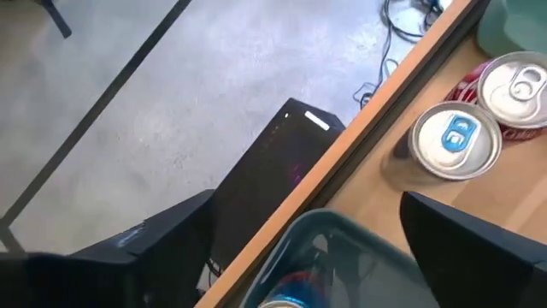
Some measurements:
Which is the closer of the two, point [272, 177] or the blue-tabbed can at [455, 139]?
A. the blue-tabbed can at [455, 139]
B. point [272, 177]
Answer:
A.
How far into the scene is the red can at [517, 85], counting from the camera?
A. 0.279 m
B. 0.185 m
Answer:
B.
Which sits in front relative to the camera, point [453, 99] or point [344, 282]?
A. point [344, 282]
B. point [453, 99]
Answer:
B.
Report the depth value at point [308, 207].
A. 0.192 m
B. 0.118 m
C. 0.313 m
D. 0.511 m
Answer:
C.
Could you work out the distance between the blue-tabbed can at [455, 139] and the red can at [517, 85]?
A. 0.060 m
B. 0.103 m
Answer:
A.
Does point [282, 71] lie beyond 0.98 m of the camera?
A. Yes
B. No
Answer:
A.
